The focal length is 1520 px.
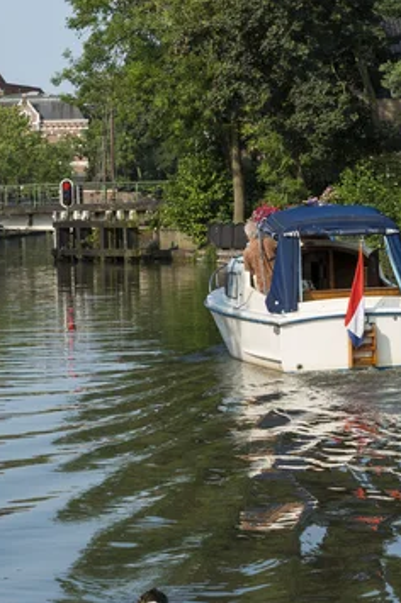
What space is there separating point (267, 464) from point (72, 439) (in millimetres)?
2943

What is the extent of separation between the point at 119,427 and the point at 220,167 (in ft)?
174

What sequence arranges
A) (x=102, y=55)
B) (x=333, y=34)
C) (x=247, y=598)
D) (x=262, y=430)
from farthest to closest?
(x=102, y=55) > (x=333, y=34) > (x=262, y=430) > (x=247, y=598)

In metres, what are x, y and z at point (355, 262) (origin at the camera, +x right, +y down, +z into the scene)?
(2.55, -0.64, 24.93)

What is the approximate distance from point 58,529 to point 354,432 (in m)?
5.11

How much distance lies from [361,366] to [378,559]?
10.8m

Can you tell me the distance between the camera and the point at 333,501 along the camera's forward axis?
12.5 metres

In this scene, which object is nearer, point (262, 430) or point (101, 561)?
point (101, 561)

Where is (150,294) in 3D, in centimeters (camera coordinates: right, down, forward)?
(-149, -20, 4505)

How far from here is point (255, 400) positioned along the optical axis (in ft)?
64.1

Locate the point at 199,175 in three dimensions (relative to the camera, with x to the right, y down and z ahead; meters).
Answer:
(-0.04, -5.77, 69.51)

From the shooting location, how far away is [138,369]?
23.8 m

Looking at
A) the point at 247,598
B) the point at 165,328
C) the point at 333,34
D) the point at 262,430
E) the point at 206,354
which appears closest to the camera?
the point at 247,598

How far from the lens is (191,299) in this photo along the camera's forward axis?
41.9 metres

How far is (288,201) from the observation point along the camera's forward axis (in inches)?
2275

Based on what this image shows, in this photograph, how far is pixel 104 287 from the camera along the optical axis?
50.4 m

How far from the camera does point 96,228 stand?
246 ft

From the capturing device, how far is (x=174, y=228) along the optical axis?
235ft

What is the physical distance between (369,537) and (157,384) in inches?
417

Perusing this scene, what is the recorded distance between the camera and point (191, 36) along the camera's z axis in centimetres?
5732

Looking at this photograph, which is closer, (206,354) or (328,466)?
(328,466)

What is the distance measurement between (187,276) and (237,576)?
45379 mm
